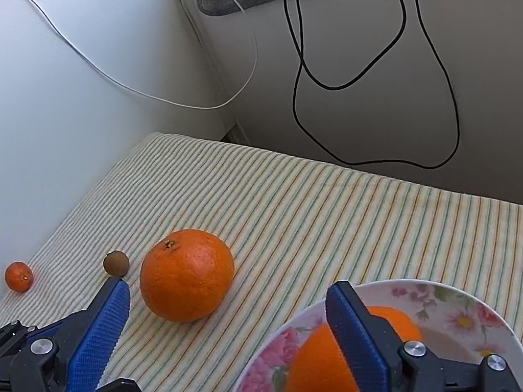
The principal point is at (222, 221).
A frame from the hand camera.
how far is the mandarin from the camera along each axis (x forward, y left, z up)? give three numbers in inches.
(12.8, 10.1, -3.7)
